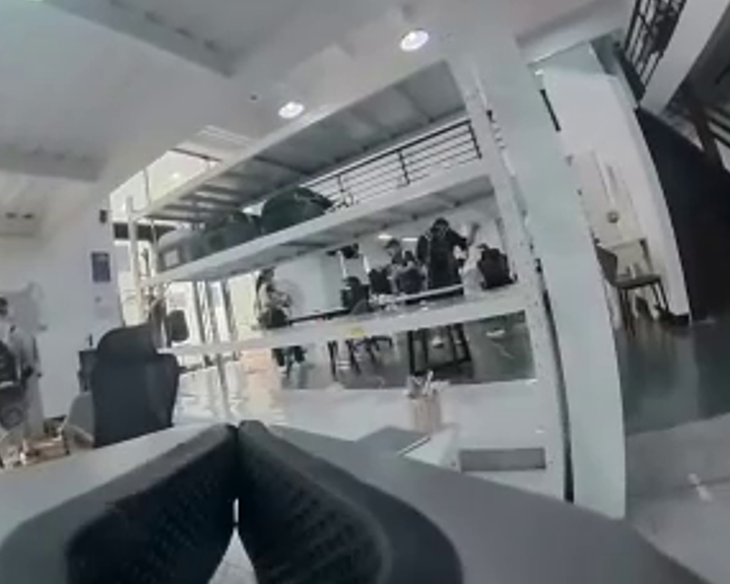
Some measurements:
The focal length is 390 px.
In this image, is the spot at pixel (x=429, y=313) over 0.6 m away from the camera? yes
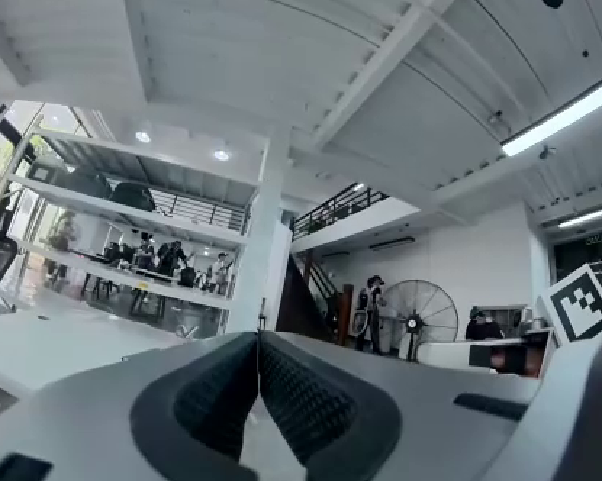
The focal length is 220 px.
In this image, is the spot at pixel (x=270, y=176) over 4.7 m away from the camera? no
